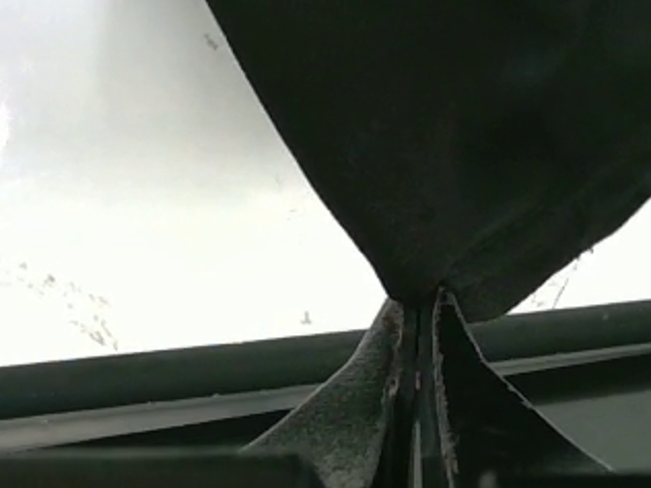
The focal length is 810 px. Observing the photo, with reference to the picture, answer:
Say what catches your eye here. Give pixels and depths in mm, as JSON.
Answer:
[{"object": "black t-shirt", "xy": [456, 27], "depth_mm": 177}]

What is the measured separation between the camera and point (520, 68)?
18.3 centimetres

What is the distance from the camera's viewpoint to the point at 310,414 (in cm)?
9.3

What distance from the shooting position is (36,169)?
17.7 centimetres

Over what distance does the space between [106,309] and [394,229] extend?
2.81 inches

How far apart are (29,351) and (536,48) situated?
0.457 ft

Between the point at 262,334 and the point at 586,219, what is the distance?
0.296 feet

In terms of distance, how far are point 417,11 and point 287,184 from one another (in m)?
0.049

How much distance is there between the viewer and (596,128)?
19.4 cm

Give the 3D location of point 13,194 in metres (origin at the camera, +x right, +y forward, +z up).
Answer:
(-0.065, 0.179, 0.011)

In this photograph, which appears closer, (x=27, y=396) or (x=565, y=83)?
(x=565, y=83)

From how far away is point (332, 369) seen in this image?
22.7 centimetres

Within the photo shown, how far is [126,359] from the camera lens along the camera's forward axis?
0.209m

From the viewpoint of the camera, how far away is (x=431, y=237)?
20.1 centimetres

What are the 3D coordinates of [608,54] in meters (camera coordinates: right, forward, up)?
(0.067, 0.184, 0.045)

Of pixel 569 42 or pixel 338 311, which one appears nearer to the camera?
pixel 569 42

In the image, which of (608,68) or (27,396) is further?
(27,396)

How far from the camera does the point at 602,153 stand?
0.647 ft
